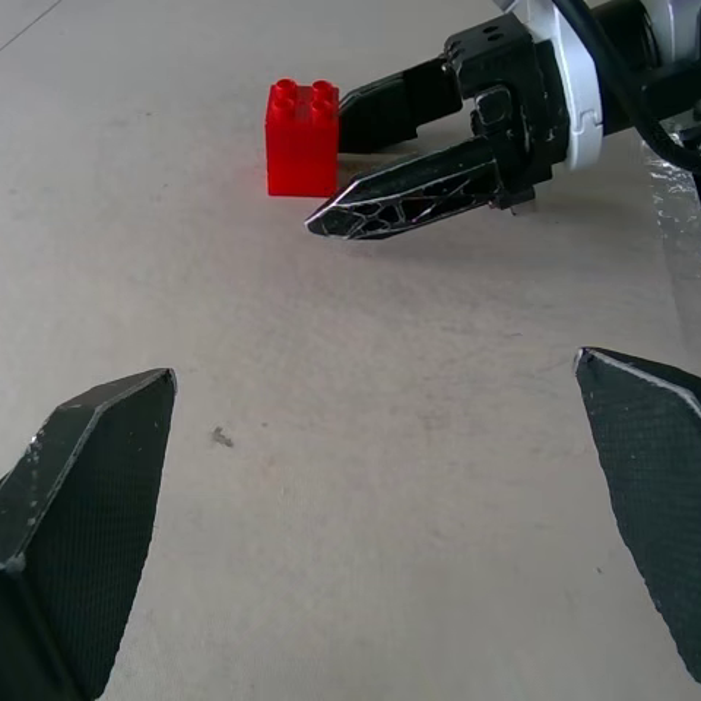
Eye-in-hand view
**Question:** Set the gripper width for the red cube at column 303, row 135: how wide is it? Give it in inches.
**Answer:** 1.3

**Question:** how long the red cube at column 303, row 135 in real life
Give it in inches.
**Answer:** 1.9

